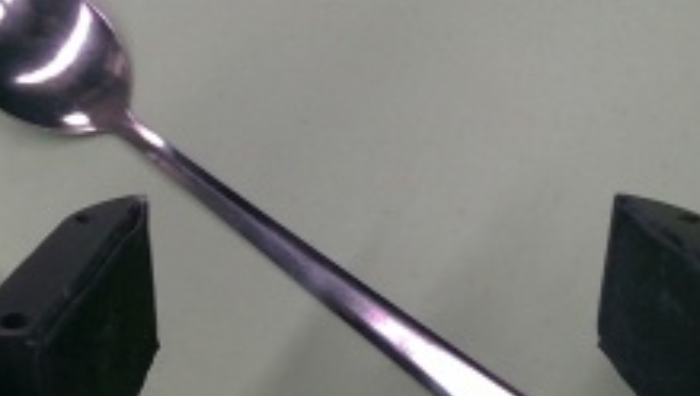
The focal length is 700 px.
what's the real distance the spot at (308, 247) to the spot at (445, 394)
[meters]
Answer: 0.040
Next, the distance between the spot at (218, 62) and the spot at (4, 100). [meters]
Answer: 0.054
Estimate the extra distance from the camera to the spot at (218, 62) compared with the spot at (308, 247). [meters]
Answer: 0.025
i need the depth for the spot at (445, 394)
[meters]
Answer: 0.126
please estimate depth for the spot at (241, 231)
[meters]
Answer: 0.147
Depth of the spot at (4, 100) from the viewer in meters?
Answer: 0.165
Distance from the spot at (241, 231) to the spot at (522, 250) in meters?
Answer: 0.058
